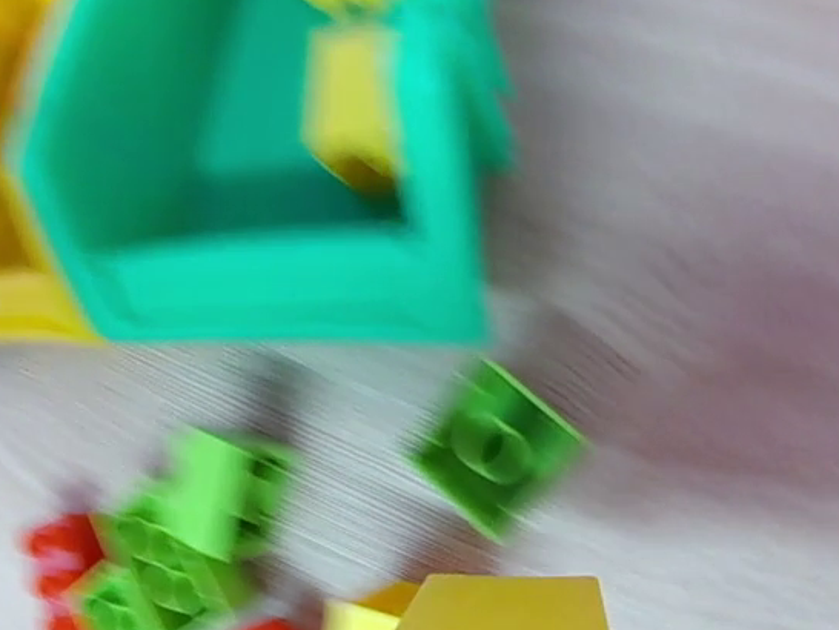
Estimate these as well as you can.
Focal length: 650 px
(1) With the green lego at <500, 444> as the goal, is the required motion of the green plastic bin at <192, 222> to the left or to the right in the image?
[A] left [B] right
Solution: [B] right
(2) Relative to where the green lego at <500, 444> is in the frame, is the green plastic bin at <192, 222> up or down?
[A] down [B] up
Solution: [B] up
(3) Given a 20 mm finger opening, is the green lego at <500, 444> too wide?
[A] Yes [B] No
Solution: [A] Yes
